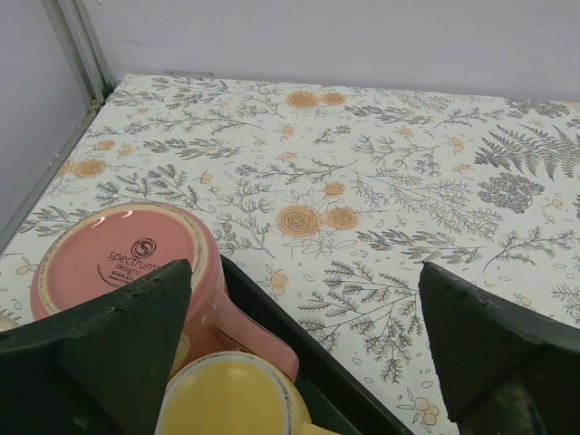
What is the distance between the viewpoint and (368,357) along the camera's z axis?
0.895 ft

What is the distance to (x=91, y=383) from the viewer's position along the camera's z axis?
84mm

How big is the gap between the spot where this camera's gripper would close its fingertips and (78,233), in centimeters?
11.9

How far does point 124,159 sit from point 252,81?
20.4 centimetres

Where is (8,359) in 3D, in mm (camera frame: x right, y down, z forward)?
(-44, 22, 62)

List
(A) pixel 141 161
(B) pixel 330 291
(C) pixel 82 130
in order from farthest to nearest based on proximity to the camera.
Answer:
(C) pixel 82 130
(A) pixel 141 161
(B) pixel 330 291

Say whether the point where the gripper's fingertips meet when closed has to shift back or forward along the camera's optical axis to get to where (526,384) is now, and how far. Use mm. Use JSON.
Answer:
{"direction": "back", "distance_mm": 76}

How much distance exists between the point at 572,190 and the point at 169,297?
1.397 ft

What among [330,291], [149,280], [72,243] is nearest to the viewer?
[149,280]

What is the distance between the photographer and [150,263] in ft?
0.615

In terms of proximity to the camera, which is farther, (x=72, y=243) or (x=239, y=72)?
(x=239, y=72)

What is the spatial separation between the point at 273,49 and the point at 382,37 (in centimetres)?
13.8

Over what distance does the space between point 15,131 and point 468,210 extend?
0.461 metres

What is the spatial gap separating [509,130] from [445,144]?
9.4 centimetres

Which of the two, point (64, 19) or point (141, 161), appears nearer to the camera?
point (141, 161)

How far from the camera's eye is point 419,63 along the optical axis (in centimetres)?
49.6

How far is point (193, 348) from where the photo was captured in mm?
185

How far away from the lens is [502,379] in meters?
0.082

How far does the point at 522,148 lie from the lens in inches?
17.11

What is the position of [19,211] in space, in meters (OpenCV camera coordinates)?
(-0.259, -0.006, 0.382)

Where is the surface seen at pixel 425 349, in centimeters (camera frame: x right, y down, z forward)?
(9.9, 9.6, 27.7)

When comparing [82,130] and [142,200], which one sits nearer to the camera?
[142,200]

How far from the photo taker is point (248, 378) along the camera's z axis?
162 millimetres

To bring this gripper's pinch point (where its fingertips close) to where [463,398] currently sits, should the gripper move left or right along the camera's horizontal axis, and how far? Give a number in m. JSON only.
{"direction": "right", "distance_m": 0.043}

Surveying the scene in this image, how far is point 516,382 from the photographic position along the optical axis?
77 millimetres

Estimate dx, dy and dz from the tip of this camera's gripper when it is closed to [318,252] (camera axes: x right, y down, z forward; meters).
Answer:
(0.020, 0.010, 0.186)

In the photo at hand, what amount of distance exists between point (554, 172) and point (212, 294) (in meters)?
0.402
